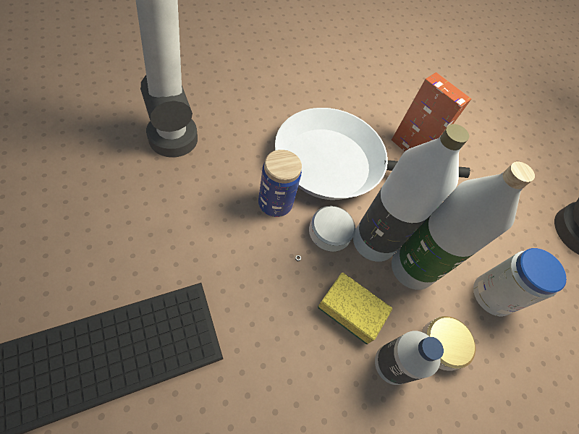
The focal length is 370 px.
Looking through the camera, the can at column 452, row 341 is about 62.0 cm away.
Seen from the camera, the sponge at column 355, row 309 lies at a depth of 62.1 cm.
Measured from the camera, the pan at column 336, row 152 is 82.9 cm away.
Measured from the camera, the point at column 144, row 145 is 77.2 cm away.
